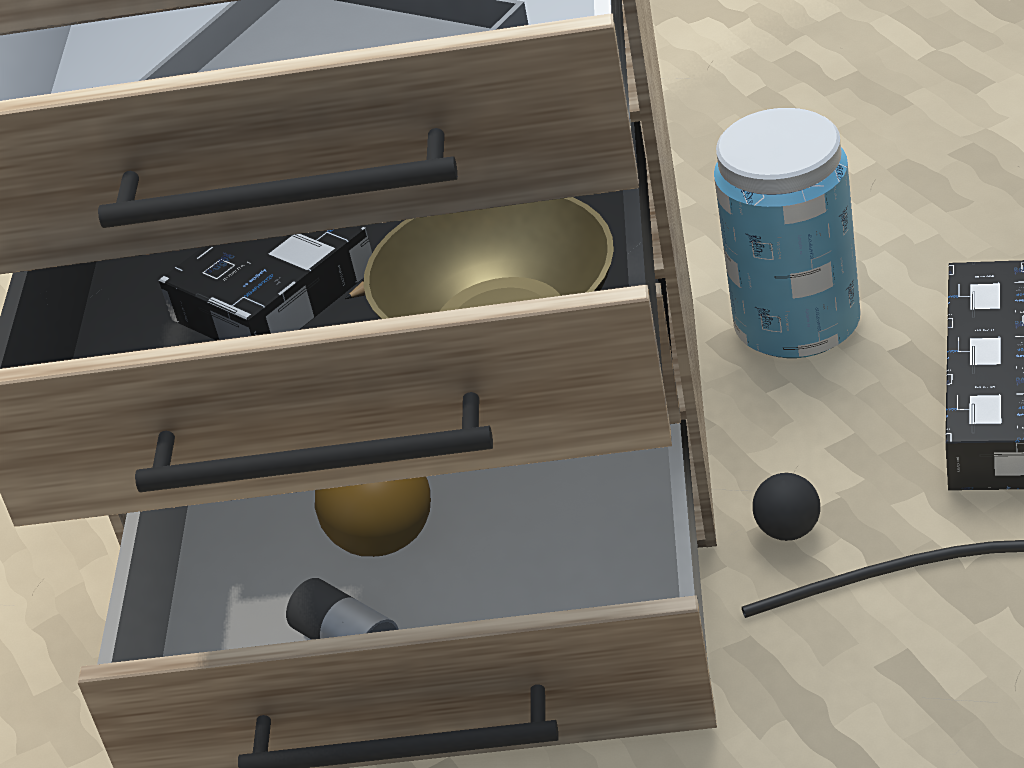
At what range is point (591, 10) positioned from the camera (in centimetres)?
121.6

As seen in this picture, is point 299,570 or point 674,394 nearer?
point 674,394

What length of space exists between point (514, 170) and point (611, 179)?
47mm

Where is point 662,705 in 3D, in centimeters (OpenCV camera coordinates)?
(8.1, 17.2, 120.2)

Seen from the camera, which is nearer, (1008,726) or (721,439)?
(1008,726)

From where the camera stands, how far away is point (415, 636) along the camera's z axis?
1175mm

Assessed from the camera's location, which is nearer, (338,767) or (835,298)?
(338,767)

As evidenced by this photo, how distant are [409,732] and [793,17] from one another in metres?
0.782

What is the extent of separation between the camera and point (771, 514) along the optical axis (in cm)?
130.2

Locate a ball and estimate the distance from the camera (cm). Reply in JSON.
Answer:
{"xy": [786, 506], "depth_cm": 129.8}

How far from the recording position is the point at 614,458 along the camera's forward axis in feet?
4.567

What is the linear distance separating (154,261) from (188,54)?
0.422 ft

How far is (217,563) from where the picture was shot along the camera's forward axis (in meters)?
1.379

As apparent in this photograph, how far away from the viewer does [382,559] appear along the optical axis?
4.452ft

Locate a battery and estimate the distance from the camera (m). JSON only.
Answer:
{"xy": [331, 612], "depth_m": 1.283}

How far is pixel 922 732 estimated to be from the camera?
1198 mm

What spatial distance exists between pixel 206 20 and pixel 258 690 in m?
0.381

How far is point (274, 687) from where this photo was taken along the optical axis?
46.99 inches

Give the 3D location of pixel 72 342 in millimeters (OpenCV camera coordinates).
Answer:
(-240, -23, 1225)
